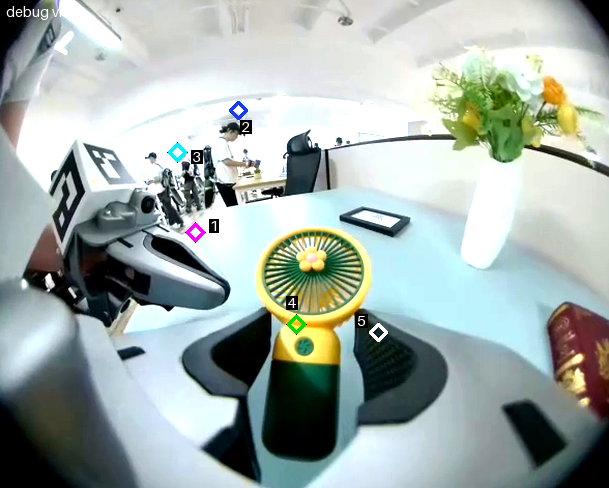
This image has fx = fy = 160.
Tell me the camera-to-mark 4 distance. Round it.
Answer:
6 centimeters
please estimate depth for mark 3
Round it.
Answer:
371 centimeters
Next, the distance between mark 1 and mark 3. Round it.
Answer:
562 centimeters
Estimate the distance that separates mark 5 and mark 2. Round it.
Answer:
570 centimeters
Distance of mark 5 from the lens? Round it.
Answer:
5 centimeters
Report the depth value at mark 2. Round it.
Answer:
359 centimeters
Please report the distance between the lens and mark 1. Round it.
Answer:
45 centimeters
